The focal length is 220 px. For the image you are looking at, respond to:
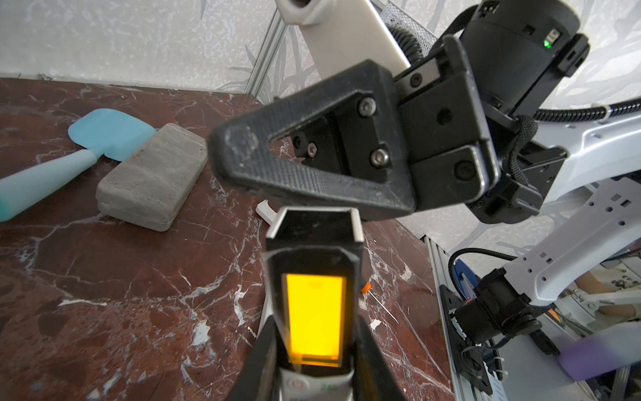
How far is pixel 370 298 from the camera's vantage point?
37.5 cm

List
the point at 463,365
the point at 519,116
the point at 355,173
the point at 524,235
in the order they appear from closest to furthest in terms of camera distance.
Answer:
the point at 355,173, the point at 519,116, the point at 463,365, the point at 524,235

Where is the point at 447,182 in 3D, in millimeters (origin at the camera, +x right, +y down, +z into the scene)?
(53, -7, 92)

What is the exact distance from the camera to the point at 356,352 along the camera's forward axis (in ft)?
0.23

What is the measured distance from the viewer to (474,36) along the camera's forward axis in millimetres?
142

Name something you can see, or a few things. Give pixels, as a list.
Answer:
- remote control (314,264)

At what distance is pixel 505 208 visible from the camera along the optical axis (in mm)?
172

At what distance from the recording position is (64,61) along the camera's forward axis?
13.25 inches

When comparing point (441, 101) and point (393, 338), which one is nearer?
point (441, 101)

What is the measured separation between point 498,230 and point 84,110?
0.95m

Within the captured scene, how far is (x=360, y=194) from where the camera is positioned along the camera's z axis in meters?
0.09

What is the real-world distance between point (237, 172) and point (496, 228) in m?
0.82

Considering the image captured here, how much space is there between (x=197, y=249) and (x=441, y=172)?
263 mm

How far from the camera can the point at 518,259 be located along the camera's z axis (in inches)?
15.09

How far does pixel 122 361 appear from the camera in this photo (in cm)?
16.8

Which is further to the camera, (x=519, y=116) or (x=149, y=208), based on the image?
(x=149, y=208)

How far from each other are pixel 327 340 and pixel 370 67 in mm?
101

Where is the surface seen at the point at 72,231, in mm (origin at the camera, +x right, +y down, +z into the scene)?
(-225, 27, 204)
